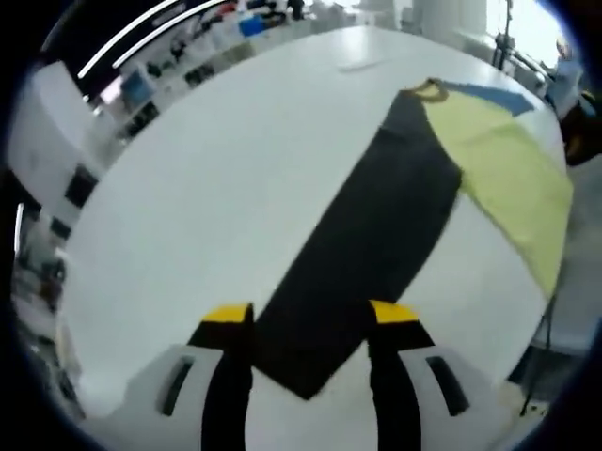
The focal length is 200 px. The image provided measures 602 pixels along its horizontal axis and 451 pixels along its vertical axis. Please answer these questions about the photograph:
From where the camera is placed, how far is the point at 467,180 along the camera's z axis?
18.9 centimetres

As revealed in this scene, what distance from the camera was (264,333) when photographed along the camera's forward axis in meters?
0.165

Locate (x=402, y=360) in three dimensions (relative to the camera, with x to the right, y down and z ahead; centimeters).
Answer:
(3.4, 5.1, 5.3)

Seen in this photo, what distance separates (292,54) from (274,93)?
0.352 meters

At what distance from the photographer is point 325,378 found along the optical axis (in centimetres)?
13.4

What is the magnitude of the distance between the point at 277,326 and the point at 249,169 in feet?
0.684

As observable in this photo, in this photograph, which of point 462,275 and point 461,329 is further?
point 462,275

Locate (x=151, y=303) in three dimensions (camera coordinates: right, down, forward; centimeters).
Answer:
(-22.4, 12.0, 20.2)

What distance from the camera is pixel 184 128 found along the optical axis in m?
0.418

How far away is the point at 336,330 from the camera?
154mm

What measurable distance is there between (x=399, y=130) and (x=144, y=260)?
1.461ft

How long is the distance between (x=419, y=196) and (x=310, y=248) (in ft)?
0.431

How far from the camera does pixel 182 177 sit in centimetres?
30.8

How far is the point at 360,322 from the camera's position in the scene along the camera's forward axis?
0.502 feet

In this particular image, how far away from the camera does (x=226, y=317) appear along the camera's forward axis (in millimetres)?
88

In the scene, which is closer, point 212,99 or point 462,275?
point 462,275

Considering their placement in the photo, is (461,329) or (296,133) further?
(296,133)
